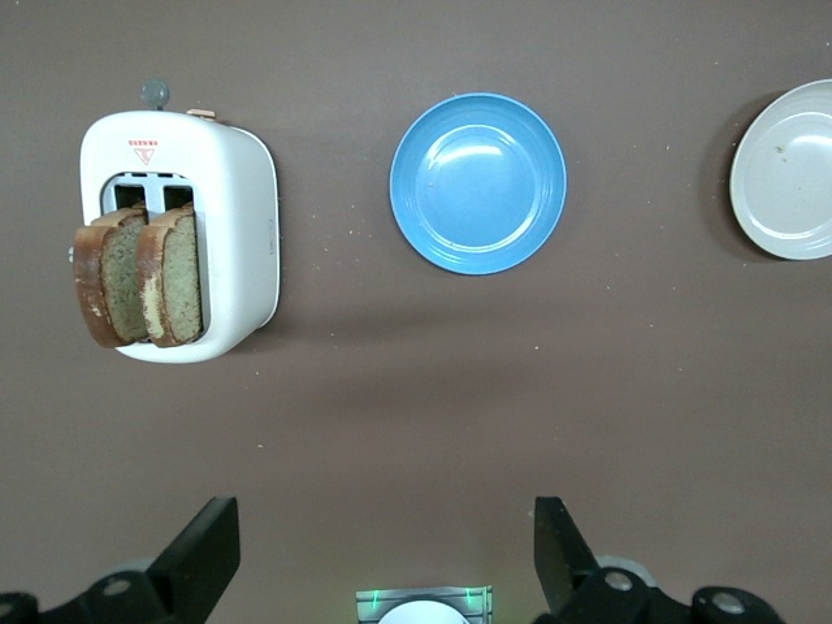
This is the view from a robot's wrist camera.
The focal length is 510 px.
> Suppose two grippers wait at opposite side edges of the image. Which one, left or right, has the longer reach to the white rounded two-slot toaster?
Right.
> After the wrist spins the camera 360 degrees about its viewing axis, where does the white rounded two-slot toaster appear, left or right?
Left.
